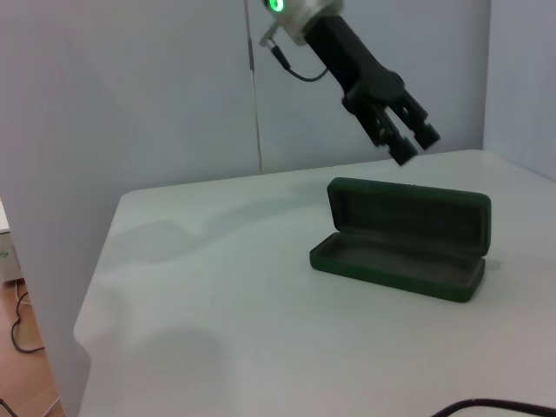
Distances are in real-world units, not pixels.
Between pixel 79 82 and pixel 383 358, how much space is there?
0.557 meters

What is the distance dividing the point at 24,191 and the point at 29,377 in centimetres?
103.1

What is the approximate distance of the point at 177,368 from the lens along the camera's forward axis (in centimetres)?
40.6

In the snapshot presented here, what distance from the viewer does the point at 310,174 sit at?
81.1 cm

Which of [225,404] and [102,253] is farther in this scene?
[102,253]

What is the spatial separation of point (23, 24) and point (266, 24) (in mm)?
317

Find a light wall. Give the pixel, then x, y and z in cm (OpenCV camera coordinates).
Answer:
(131,96), at (-21.4, -16.0, 74.6)

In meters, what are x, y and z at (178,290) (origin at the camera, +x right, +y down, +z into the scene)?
(-0.102, 0.078, 0.510)

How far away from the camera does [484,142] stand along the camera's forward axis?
86.8 cm

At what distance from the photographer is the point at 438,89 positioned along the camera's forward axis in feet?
2.741

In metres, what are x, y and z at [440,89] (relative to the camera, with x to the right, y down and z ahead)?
(0.248, -0.190, 0.837)

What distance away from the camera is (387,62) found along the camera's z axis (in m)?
0.802

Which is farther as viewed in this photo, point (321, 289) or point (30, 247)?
point (30, 247)

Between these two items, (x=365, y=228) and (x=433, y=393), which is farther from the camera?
(x=365, y=228)

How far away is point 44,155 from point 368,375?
1.896ft

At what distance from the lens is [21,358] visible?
65.48 inches

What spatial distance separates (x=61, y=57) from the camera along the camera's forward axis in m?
0.709

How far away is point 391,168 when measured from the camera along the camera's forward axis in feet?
2.689

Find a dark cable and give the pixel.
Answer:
[12,333]
